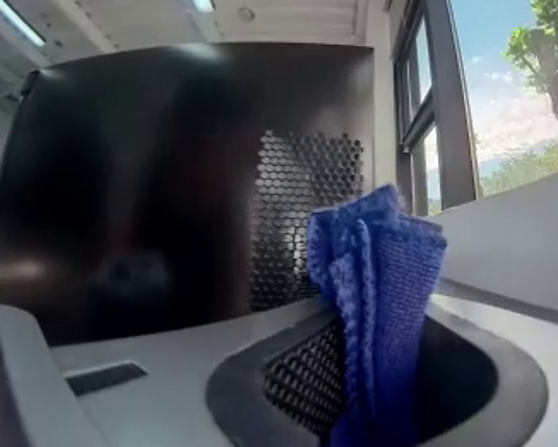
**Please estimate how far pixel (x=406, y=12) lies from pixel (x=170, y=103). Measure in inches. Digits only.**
79.5

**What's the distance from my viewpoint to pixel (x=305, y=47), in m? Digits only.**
0.149

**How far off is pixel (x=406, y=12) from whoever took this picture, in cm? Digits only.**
128.3

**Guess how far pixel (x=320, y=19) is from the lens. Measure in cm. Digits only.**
258.2

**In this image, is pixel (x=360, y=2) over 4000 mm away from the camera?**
nope

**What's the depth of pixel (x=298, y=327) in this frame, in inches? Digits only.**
3.4

